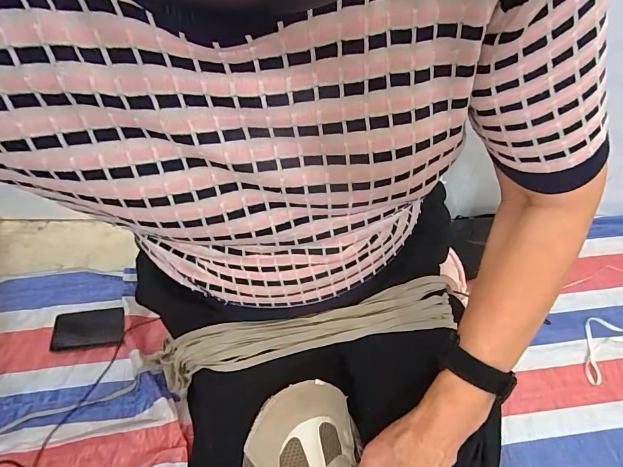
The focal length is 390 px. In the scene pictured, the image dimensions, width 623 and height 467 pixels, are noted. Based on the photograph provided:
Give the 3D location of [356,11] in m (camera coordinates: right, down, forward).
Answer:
(0.021, -0.101, 0.176)

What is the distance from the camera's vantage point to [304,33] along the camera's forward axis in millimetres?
181

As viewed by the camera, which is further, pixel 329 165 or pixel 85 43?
pixel 329 165

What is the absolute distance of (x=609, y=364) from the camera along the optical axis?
2.345ft

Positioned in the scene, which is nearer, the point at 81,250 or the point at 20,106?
the point at 20,106

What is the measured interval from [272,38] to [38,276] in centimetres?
89.0

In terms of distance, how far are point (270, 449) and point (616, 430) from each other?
0.676m

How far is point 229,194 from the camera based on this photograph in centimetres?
25.2

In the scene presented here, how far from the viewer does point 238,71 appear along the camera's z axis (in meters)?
0.197

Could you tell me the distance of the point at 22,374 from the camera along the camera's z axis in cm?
76.3

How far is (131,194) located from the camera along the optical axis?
0.236m

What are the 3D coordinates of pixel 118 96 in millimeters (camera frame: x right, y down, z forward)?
(-92, -66, 196)

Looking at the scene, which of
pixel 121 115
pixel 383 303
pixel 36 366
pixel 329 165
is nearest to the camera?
pixel 121 115

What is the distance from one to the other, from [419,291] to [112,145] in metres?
0.330

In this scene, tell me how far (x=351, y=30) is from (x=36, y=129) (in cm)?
16.3

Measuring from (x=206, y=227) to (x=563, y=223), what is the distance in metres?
0.262

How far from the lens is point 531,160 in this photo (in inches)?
10.31

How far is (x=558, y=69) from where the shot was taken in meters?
0.213

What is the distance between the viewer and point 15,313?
814 millimetres

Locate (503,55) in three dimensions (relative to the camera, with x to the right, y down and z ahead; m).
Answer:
(0.107, -0.099, 0.207)

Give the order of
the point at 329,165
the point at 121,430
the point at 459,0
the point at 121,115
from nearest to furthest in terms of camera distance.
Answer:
the point at 459,0
the point at 121,115
the point at 329,165
the point at 121,430

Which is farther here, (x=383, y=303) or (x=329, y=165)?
(x=383, y=303)

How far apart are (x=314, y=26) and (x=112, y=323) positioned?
30.15 inches
